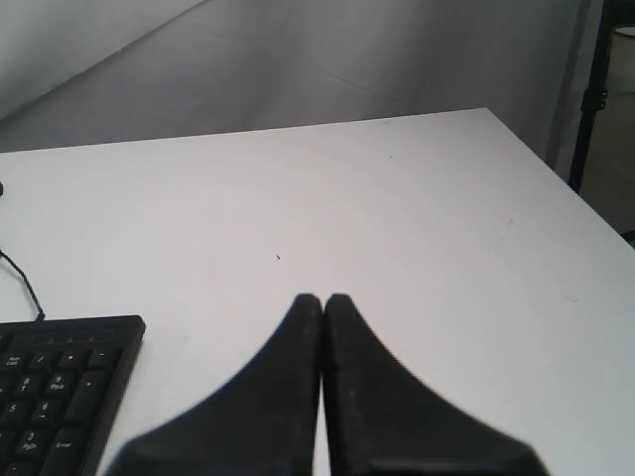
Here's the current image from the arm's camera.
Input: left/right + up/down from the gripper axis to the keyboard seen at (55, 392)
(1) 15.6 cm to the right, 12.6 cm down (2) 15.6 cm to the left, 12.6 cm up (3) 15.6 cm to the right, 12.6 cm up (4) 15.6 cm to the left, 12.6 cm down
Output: 4
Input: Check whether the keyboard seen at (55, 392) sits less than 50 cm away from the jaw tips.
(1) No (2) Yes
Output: 2
